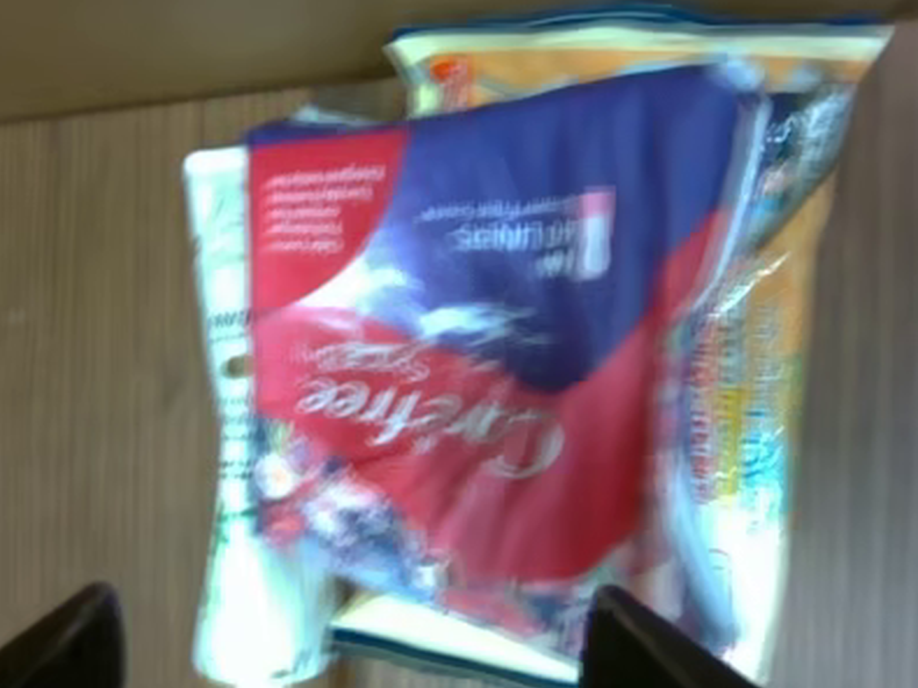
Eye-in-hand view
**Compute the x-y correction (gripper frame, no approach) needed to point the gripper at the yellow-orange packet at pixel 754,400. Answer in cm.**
11.3cm to the right / 3.0cm down

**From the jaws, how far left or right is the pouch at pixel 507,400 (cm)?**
4.0cm to the right

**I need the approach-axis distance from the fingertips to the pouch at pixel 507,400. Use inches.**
3.8in

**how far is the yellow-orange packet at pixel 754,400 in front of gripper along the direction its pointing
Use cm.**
11.5cm

